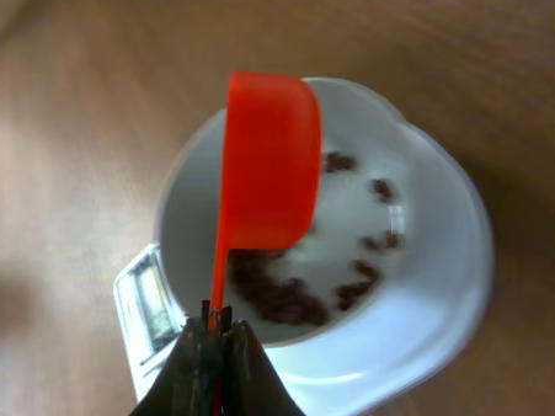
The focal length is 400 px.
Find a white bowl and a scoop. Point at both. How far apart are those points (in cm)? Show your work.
White bowl: at (364, 126), depth ≈ 17.9 cm
Scoop: at (273, 124), depth ≈ 10.5 cm
Offset across the image ≈ 5.1 cm
Depth offset = 17.9 − 10.5 = 7.4 cm
Straight-line distance = √(offset across the image² + depth offset²) = √(5.1² + 7.4²) = 9.0 cm
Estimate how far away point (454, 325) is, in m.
0.164
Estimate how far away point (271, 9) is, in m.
0.360
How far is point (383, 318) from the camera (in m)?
0.167
